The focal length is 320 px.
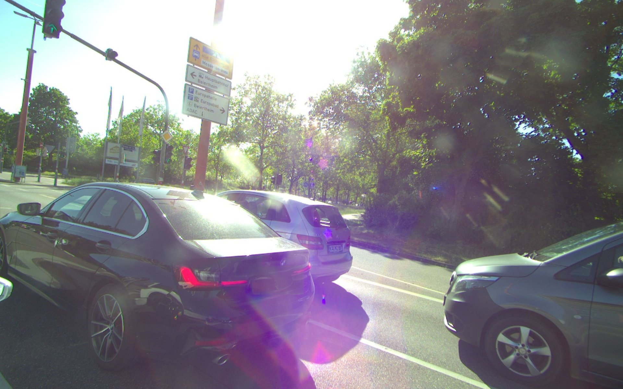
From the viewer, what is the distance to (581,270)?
311 cm

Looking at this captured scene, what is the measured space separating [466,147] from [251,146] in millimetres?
32138

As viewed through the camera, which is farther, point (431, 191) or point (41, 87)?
point (41, 87)

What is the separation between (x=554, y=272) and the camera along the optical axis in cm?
327

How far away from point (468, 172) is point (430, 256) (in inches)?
154

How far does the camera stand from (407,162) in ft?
51.4

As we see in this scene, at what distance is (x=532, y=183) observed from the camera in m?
14.8

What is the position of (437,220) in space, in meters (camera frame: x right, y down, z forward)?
(5.88, 0.81, 15.10)

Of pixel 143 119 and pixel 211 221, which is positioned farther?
pixel 143 119

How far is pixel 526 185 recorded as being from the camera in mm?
14368

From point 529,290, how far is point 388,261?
7192 millimetres

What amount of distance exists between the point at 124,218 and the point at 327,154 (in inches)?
1118

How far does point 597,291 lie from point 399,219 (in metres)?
12.5

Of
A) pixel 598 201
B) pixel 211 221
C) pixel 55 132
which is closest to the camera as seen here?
pixel 211 221

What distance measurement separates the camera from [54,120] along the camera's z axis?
5669 cm

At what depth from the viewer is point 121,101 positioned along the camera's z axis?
118 ft

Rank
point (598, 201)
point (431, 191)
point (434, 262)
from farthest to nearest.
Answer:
point (431, 191) → point (598, 201) → point (434, 262)

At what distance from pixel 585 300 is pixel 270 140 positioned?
37016 millimetres

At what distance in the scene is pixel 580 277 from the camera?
3111mm

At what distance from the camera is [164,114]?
3972 centimetres

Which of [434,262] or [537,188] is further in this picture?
[537,188]

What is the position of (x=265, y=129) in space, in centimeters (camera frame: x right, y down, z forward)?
(-482, -719, 3245)

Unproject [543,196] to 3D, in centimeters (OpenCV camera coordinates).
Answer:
(1038, -28, 1443)
